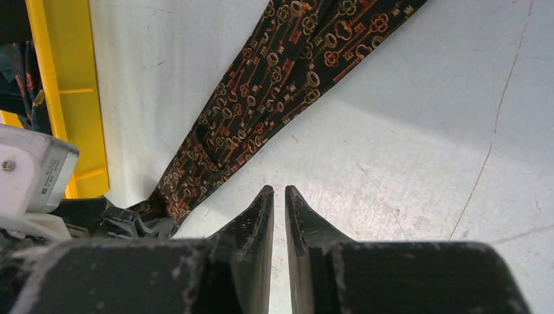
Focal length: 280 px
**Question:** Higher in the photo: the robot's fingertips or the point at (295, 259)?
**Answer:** The robot's fingertips are higher in the photo.

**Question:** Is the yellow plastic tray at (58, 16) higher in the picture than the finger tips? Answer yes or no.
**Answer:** Yes.

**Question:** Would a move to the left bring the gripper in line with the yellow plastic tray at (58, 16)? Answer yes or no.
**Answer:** Yes

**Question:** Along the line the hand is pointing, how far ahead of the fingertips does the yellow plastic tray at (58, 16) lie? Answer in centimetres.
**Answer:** Still 23.9 centimetres.

